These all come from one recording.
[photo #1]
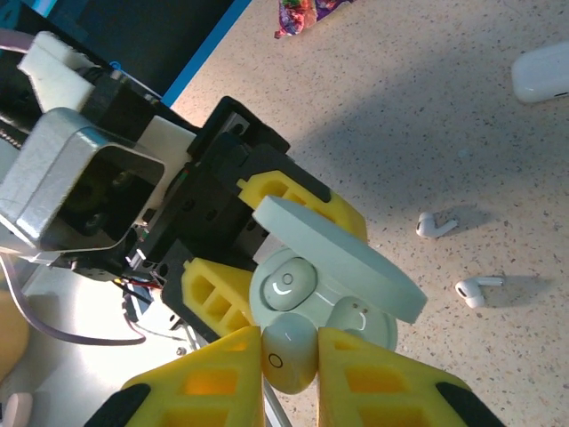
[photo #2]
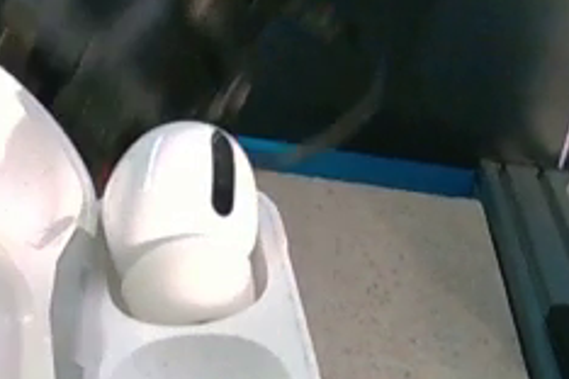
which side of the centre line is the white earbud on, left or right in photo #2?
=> left
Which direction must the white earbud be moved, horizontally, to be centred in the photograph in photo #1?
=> left
